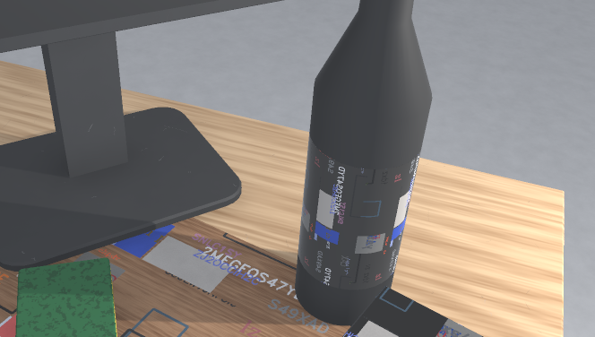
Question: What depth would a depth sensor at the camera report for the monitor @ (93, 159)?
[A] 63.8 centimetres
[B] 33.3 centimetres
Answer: [A]

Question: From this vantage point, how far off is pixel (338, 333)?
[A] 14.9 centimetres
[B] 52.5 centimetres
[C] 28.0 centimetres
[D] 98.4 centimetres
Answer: [B]

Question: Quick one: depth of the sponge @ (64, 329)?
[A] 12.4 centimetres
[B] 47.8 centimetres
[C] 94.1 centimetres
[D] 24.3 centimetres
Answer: [B]

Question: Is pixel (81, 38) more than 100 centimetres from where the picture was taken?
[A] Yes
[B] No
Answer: [B]

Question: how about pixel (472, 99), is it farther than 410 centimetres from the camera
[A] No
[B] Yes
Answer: [A]

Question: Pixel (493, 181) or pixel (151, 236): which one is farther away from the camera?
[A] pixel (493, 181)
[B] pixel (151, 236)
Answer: [A]

